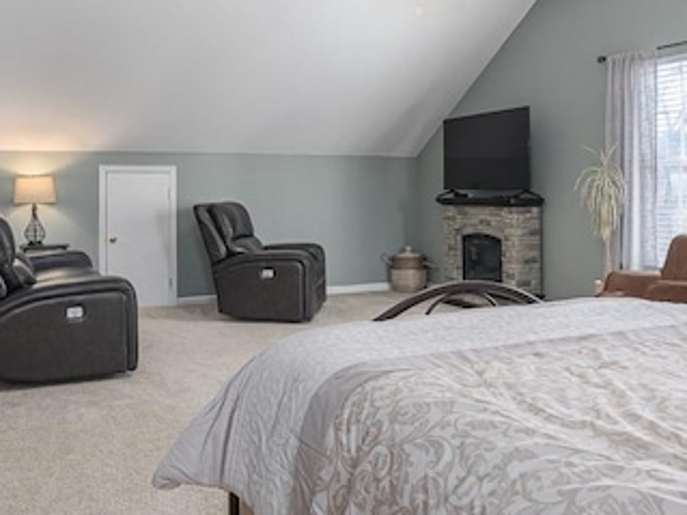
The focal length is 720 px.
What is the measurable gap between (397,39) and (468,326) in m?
5.05

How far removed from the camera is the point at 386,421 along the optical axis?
1326 mm

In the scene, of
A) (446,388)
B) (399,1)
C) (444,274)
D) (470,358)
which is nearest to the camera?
(446,388)

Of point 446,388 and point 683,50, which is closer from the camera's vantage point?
point 446,388

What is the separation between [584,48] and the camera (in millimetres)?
6124

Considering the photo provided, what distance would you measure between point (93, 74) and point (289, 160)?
240 centimetres

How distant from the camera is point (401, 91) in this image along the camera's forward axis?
7.25 metres

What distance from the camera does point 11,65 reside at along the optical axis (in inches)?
220

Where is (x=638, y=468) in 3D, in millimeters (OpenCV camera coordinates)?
(400, 284, 1051)

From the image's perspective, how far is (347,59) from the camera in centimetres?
656

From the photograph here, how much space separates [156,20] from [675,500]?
17.9 ft

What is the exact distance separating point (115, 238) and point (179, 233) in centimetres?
64

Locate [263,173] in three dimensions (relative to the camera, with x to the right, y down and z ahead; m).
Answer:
(-0.85, -0.90, 7.51)

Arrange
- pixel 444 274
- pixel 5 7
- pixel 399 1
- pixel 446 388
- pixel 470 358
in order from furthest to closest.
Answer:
pixel 444 274 → pixel 399 1 → pixel 5 7 → pixel 470 358 → pixel 446 388

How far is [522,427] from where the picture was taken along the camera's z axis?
1199 mm

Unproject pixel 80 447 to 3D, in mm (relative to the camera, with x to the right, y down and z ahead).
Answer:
(-1195, 851, 3269)

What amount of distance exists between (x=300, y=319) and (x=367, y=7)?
2.75 metres

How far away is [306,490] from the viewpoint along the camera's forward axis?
1.48 meters

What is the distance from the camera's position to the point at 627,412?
135cm

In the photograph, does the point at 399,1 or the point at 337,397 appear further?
the point at 399,1

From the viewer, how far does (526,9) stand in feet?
22.0

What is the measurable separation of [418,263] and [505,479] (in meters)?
7.03

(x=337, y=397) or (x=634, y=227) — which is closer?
(x=337, y=397)
